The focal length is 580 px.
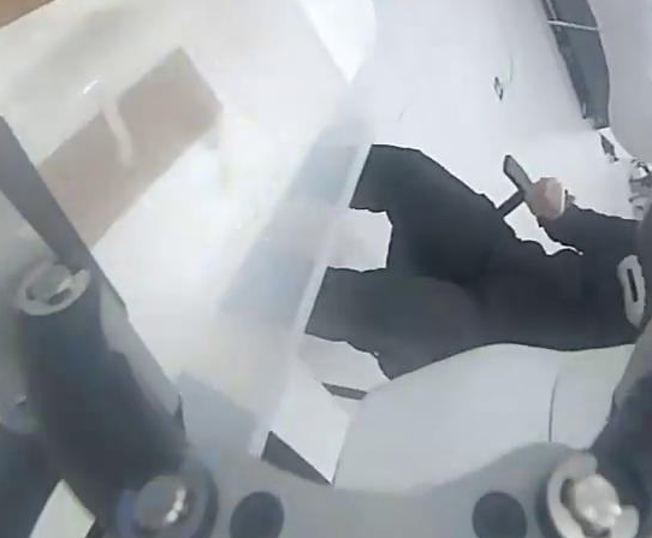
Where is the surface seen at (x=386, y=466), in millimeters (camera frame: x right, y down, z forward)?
(45, 140, 457)

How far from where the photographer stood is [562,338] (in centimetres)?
119.4

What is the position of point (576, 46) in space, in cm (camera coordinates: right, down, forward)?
(228.1, -196.9, 476.8)

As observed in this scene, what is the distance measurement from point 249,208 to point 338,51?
255mm

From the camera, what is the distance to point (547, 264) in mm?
1285

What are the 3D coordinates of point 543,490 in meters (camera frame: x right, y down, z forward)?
(0.023, 0.023, 0.065)

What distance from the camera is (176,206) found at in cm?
43.9

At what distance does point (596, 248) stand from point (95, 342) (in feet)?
4.477

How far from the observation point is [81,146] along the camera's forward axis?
379mm

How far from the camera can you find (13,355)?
3.62 inches

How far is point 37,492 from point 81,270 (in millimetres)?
32

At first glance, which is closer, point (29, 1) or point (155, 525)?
point (155, 525)

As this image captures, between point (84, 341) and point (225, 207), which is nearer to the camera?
point (84, 341)

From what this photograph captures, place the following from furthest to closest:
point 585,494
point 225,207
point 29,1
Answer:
point 225,207
point 29,1
point 585,494

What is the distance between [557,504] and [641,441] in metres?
0.014

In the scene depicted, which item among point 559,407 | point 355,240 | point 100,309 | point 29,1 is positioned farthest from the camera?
point 355,240

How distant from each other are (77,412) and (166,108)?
15.49 inches

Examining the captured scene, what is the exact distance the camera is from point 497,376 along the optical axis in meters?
0.472

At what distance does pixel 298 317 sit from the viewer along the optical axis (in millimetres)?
392

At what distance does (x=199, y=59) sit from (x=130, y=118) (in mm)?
92

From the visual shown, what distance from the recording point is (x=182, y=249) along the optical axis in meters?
0.439

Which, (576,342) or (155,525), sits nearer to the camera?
(155,525)

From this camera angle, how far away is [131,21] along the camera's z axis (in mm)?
414
